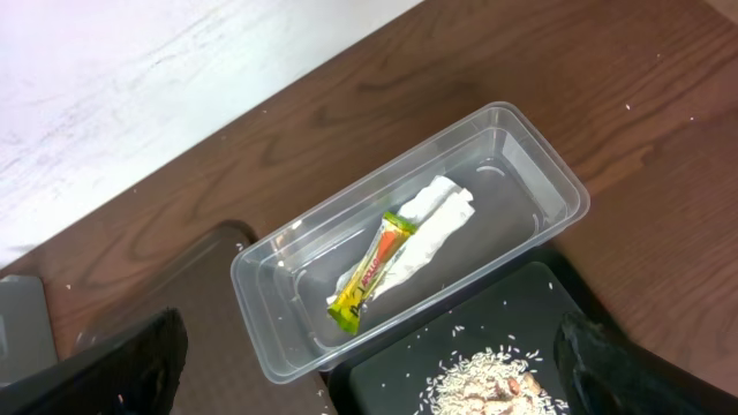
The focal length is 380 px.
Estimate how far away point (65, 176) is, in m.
0.509
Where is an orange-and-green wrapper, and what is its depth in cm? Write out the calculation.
Position in the image: (396, 231)
Endpoints: (339, 326), (400, 219)
Span in pixels = sqrt((400 - 339)**2 + (326 - 219)**2) = 123 px
Physical span ~ 13.4 cm
Depth = focal length * physical span / span in pixels = 380 * 13.4 / 123 = 41.4 cm
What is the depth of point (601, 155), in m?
0.411
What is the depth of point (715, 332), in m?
0.339
